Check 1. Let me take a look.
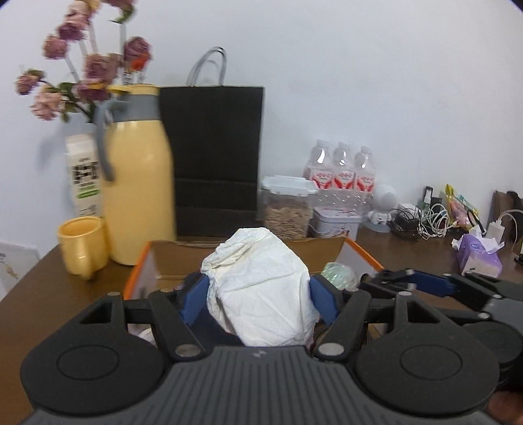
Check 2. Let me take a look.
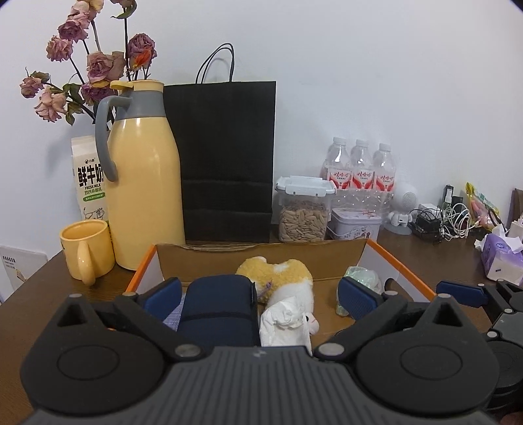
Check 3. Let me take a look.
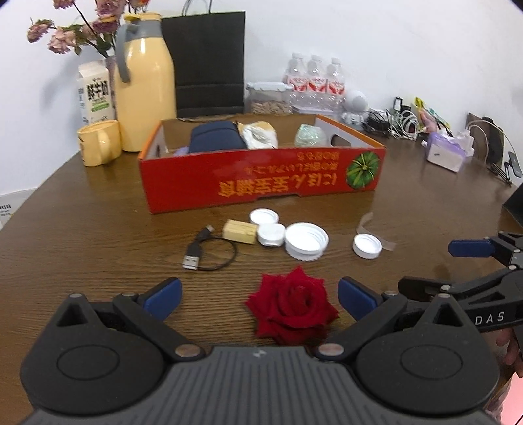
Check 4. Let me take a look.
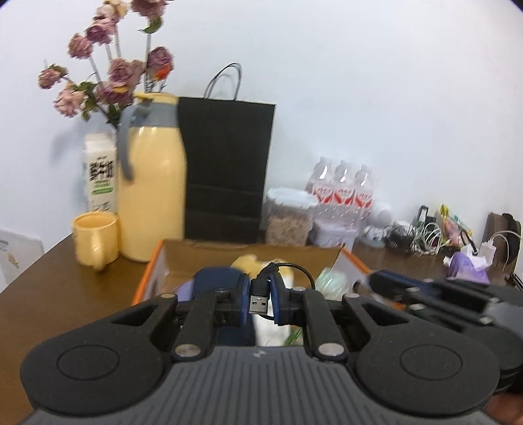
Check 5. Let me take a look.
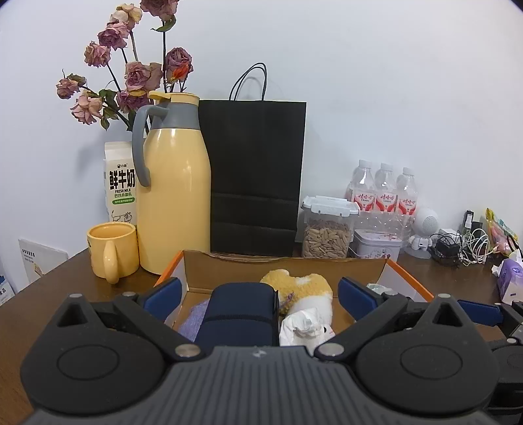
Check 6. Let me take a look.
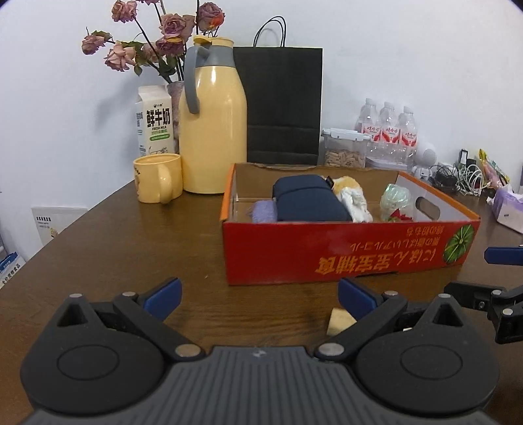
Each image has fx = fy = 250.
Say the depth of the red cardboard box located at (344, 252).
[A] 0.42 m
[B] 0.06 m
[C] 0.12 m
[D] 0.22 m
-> [D] 0.22 m
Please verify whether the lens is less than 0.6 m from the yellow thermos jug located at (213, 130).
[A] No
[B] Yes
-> [B] Yes
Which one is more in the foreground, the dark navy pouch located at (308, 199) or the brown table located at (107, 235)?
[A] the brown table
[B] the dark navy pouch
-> [B] the dark navy pouch
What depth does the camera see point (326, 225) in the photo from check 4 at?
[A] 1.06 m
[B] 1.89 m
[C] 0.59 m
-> [C] 0.59 m
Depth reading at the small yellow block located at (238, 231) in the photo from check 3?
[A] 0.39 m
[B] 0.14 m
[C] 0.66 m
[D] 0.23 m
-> [D] 0.23 m
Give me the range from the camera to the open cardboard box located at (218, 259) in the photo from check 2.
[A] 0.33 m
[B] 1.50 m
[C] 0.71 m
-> [A] 0.33 m
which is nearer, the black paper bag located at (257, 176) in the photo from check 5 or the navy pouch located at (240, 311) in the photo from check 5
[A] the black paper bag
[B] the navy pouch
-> [B] the navy pouch
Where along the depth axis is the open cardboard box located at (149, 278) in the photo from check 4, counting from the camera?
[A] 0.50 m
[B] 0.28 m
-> [B] 0.28 m
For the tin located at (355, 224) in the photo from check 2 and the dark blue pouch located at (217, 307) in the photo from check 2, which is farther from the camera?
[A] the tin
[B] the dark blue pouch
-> [A] the tin
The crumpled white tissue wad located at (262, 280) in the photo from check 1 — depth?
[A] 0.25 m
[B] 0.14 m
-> [B] 0.14 m
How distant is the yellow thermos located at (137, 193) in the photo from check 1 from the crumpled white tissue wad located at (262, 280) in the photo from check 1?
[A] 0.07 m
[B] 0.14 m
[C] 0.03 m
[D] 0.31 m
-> [D] 0.31 m
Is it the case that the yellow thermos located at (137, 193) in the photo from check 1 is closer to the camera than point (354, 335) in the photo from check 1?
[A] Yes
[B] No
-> [B] No
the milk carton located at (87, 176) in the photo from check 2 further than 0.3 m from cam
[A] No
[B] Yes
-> [B] Yes
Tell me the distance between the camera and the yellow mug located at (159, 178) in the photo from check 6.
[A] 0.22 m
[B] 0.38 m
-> [B] 0.38 m
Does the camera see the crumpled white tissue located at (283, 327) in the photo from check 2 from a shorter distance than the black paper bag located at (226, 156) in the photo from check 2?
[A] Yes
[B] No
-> [A] Yes
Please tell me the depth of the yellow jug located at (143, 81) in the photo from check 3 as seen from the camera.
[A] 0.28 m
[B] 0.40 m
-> [B] 0.40 m
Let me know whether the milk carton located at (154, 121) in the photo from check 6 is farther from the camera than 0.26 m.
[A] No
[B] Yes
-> [B] Yes
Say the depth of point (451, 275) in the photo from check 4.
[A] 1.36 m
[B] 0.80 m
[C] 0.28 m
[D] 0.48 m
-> [D] 0.48 m
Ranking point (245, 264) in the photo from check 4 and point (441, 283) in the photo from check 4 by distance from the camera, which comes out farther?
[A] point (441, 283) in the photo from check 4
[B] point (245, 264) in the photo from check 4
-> [B] point (245, 264) in the photo from check 4
